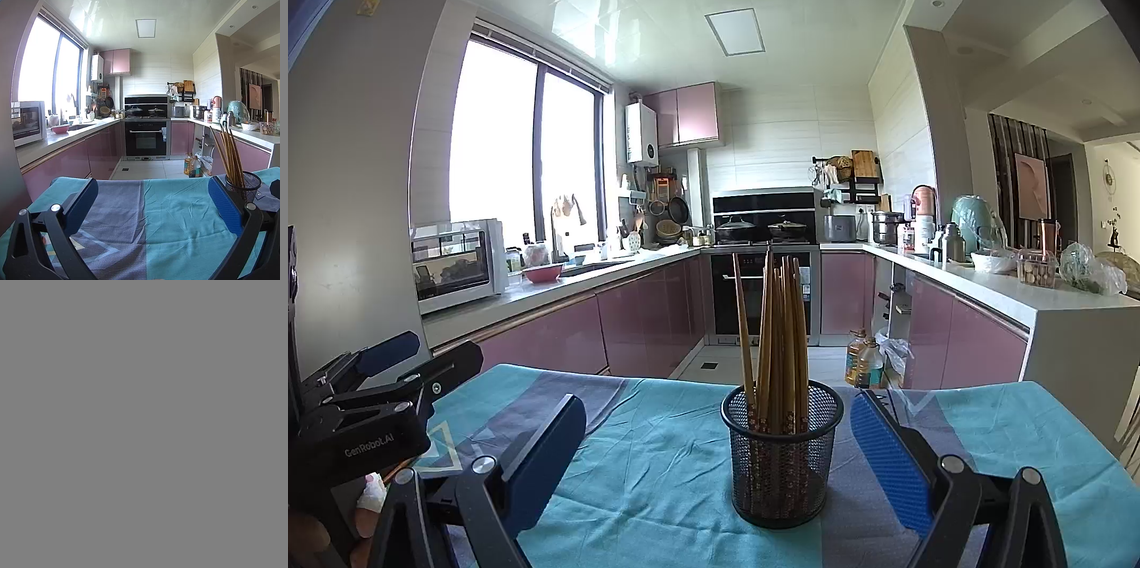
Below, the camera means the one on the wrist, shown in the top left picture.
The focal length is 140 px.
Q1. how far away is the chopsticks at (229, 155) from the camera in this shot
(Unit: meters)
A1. 0.26

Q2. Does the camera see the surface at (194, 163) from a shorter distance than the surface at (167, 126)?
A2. yes

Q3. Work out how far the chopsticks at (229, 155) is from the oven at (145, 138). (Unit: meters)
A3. 2.28

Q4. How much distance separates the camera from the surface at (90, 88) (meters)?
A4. 2.29

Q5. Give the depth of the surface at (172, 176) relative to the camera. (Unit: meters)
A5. 1.97

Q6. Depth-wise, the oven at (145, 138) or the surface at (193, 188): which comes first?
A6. surface at (193, 188)

